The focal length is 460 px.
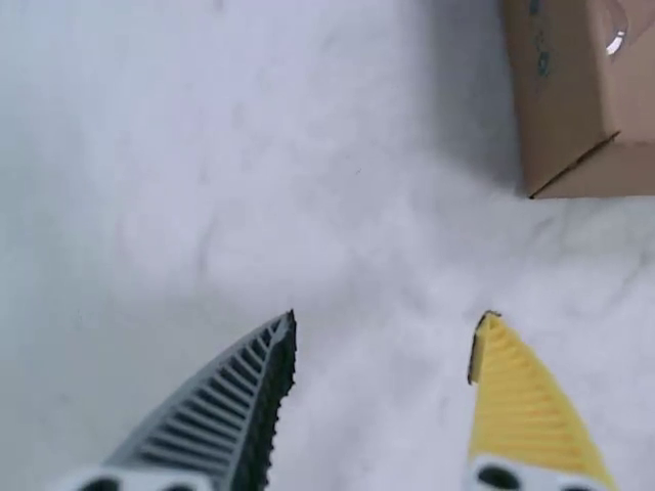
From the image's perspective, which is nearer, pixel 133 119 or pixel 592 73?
pixel 592 73

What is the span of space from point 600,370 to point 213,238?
13.9cm

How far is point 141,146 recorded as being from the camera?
0.577 feet

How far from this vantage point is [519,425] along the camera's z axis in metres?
0.092

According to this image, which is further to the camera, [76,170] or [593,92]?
[76,170]

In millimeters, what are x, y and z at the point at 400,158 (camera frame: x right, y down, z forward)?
(27, -33, 171)

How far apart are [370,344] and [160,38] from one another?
0.145 metres

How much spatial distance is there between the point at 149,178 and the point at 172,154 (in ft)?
0.040

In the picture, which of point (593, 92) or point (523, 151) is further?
point (523, 151)

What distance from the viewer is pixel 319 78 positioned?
17.9 cm

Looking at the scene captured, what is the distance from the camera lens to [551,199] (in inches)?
6.53

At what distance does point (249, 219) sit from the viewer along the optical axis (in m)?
0.169

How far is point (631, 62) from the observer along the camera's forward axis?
173mm

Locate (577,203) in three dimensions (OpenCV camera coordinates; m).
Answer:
(0.088, -0.016, 0.165)

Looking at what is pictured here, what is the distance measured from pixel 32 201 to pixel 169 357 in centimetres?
8.0

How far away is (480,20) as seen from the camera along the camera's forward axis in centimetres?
18.1

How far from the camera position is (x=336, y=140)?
0.570 feet
